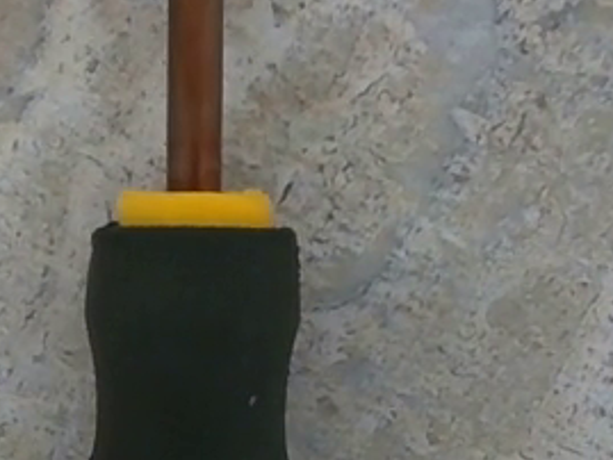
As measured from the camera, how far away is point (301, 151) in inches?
3.54

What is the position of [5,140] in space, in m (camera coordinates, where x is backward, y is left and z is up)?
(-0.086, 0.029, 0.009)

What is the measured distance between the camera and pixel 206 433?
0.07 meters

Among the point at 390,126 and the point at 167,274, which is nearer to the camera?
the point at 167,274

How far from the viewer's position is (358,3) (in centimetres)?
9.0

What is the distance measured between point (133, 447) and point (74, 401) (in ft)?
0.07

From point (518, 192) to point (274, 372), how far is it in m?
0.03

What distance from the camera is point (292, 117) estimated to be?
90 mm

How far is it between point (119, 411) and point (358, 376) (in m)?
0.03

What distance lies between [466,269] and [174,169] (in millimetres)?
32

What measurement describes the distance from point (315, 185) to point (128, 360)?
2.9cm

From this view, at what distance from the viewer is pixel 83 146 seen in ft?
0.29

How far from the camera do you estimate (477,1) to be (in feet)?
0.30

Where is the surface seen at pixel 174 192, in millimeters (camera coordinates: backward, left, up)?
(-77, 11, 3)

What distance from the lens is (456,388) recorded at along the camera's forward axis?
93mm

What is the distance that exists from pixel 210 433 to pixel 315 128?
0.03 m

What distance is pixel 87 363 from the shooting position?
0.09 m

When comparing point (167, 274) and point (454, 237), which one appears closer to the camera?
point (167, 274)

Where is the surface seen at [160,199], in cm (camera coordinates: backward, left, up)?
(-7.3, 1.2, 0.3)

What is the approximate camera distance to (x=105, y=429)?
0.232ft
